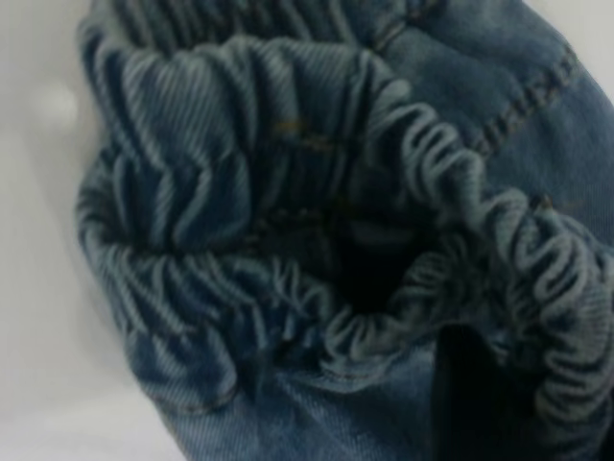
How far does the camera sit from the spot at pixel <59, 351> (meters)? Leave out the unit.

0.140

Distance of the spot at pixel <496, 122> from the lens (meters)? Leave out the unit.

0.158

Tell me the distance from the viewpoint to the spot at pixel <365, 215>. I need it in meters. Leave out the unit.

0.145

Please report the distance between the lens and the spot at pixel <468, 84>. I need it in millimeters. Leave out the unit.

156

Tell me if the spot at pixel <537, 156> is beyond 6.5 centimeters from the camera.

Yes.

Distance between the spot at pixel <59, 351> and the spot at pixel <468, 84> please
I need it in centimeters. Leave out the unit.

12.2

